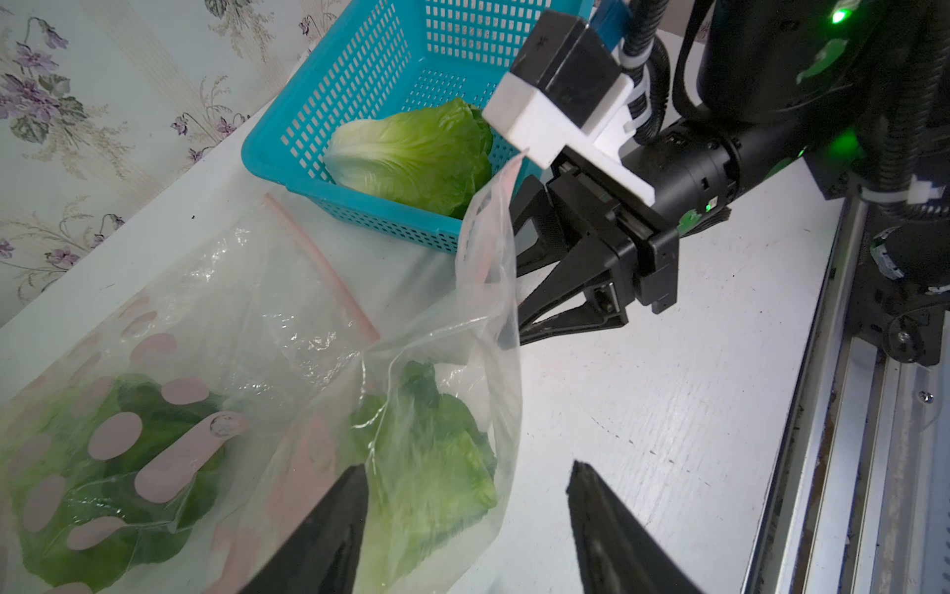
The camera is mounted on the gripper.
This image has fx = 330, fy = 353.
**How far is the leafy cabbage seen at 413,157 from me, looking through this camera?**
31.0 cm.

**Please state the horizontal and vertical adjustment that aligns the gripper's axis with the leafy cabbage seen at 413,157.**
5.1 cm to the left / 5.3 cm up.

